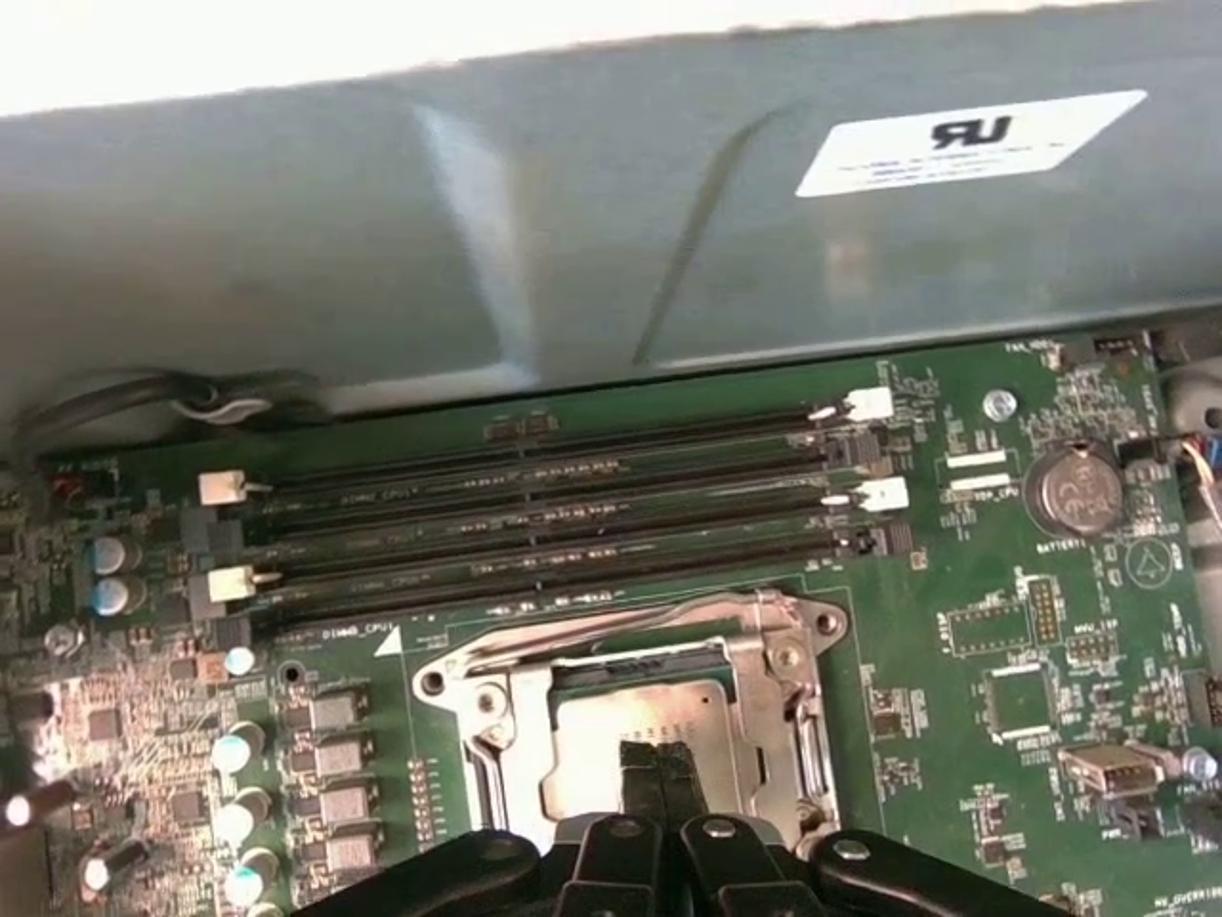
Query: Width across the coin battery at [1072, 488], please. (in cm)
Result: around 2 centimeters
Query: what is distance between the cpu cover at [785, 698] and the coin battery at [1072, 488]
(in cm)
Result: around 9 centimeters
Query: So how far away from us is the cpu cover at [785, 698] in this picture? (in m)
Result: around 0.17 meters
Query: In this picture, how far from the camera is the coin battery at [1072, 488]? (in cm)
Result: around 18 centimeters
